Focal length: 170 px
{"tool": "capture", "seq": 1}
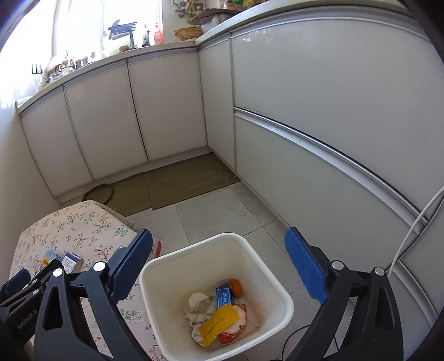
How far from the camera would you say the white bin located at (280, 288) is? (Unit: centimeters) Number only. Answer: 23.0
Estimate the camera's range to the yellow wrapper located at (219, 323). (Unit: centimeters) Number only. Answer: 29.8
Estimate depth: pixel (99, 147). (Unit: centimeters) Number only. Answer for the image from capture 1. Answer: 80.4
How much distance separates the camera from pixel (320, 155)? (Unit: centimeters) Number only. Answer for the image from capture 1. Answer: 34.0
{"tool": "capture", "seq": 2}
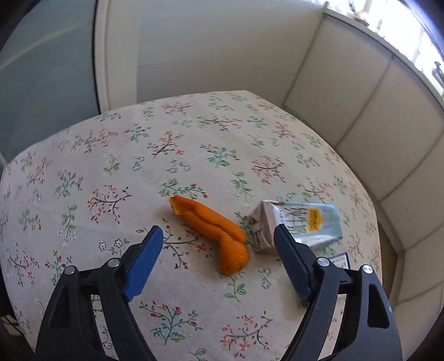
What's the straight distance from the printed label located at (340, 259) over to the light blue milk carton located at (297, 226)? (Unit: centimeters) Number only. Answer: 8.3
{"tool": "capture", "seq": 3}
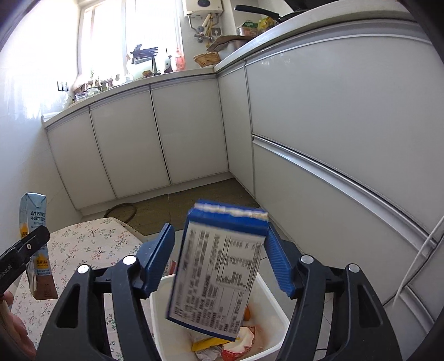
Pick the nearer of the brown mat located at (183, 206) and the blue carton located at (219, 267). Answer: blue carton
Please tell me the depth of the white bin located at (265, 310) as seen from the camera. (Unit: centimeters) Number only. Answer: 27.1
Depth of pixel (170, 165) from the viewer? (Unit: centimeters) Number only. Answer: 103.0
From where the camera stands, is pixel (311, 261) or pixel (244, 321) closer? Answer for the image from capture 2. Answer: pixel (311, 261)
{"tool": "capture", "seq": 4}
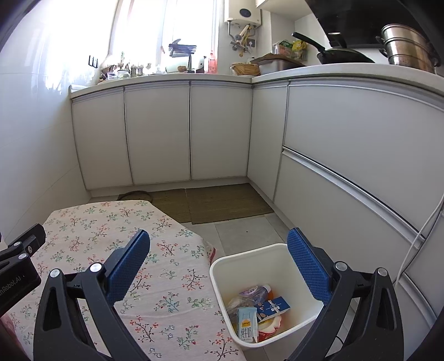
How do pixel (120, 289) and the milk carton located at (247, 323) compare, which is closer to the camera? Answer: pixel (120, 289)
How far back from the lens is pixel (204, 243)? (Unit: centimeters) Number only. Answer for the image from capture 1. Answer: 32.0
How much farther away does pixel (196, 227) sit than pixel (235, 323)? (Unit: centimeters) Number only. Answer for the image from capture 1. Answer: 38.2
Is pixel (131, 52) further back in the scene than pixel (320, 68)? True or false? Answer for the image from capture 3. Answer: True
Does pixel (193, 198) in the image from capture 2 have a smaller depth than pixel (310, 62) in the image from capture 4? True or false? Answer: True
